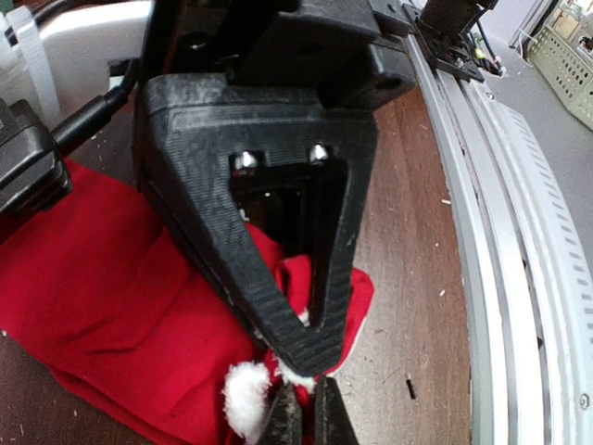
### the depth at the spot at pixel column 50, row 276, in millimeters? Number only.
87

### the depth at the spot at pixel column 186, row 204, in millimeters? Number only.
60

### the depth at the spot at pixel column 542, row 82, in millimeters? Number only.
395

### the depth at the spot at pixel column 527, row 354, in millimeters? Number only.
127

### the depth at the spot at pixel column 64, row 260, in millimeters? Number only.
92

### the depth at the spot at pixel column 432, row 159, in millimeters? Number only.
184

